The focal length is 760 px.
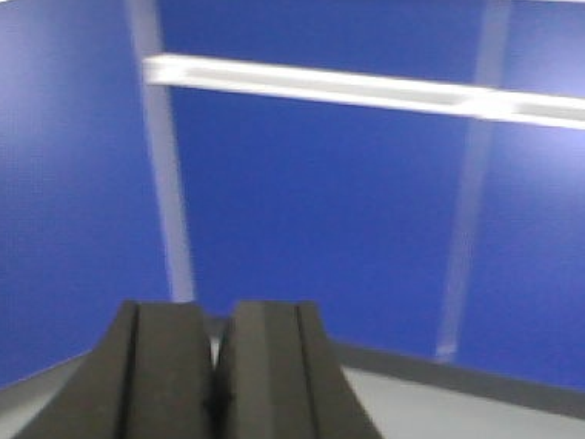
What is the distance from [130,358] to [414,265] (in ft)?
3.130

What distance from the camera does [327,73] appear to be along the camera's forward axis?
0.850 meters

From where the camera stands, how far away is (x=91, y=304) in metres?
1.085

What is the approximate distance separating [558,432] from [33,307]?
2.641 feet

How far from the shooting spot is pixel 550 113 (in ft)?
2.705

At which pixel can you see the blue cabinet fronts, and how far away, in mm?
(331, 210), 992 mm

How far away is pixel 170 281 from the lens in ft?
3.775

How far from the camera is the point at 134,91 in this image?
90.9 centimetres

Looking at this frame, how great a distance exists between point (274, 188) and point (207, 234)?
151mm

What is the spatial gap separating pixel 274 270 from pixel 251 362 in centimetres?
101.2

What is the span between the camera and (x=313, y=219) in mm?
1016

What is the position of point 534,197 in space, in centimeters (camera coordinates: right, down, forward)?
(27.5, -2.6, 90.3)

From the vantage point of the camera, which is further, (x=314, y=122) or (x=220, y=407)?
(x=314, y=122)

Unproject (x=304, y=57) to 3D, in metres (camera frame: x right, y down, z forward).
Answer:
(0.013, -0.181, 0.845)

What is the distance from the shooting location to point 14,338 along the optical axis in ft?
3.470

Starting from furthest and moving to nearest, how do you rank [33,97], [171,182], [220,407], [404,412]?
[404,412] → [171,182] → [33,97] → [220,407]

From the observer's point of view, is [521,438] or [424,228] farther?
[521,438]

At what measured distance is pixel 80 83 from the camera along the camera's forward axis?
86.2 centimetres
